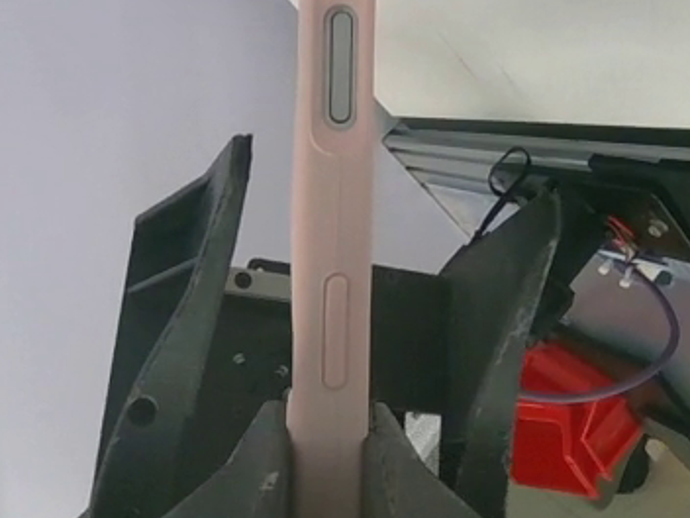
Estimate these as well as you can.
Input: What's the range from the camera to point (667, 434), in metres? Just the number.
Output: 0.838
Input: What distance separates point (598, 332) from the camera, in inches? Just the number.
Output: 33.0
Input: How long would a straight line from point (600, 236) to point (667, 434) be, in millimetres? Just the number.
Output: 362
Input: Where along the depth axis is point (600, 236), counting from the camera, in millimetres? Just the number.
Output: 591
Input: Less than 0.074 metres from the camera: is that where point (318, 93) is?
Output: no
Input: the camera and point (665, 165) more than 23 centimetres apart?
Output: yes
